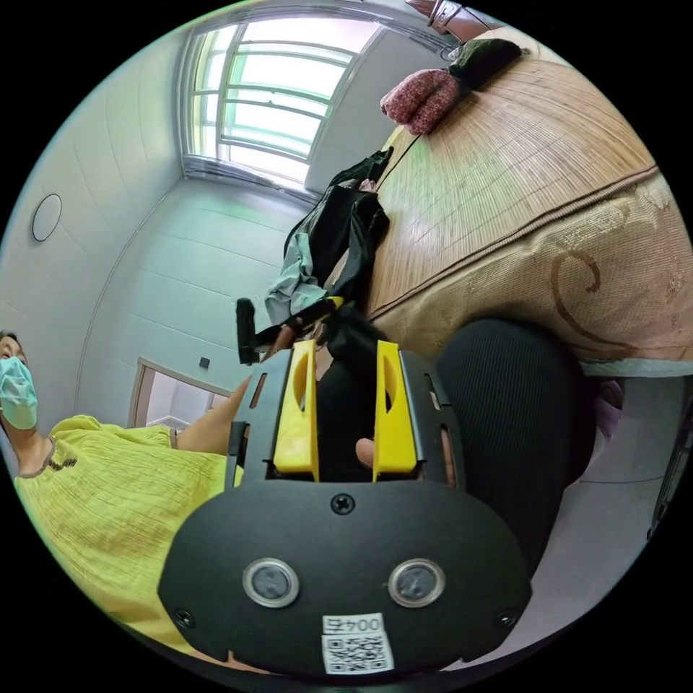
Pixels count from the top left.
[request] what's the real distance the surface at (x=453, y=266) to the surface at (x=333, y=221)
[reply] I get 102 cm.
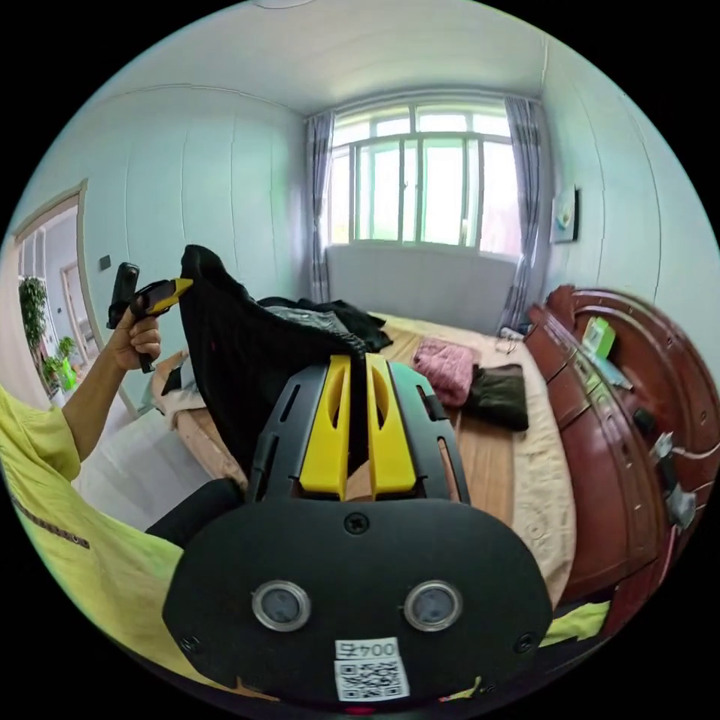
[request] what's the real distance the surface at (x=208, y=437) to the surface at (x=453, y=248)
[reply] I get 328 cm.
